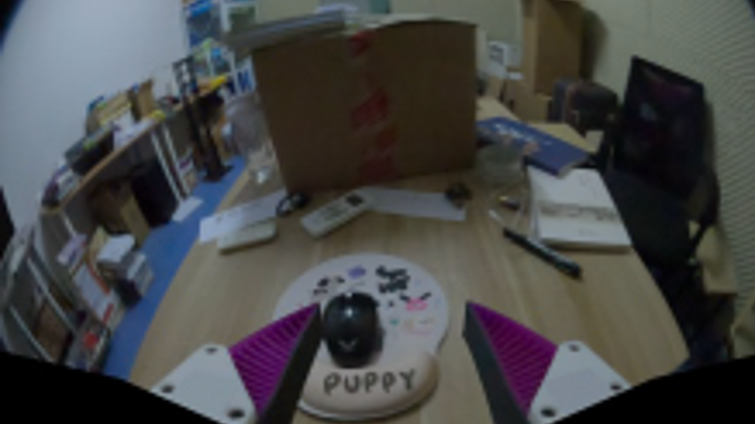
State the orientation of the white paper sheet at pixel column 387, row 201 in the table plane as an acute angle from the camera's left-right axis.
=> 23 deg
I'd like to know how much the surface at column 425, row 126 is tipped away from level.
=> 90 deg
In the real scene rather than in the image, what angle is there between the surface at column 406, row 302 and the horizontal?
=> 1 deg
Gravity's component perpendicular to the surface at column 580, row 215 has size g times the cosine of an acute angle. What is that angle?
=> 1 deg
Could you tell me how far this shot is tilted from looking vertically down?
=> 54 deg
